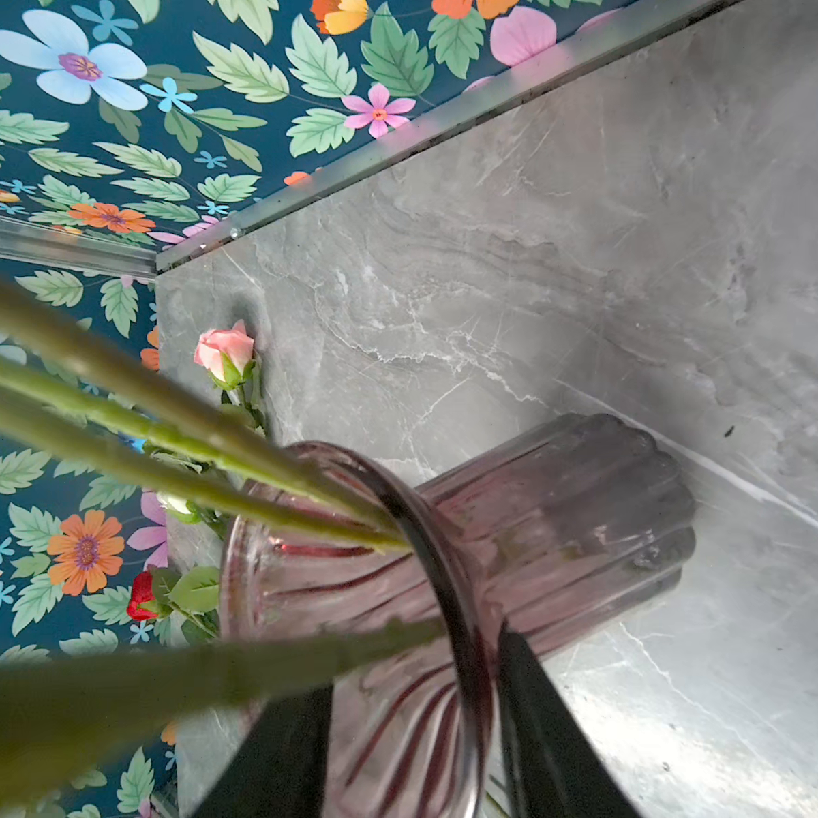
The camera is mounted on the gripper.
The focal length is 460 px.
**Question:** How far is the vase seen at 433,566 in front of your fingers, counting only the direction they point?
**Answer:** Approximately 1.2 cm

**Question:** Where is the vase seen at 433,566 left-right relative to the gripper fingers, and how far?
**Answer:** Right 0.7 cm

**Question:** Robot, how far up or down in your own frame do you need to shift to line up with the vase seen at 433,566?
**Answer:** Up 1.2 cm

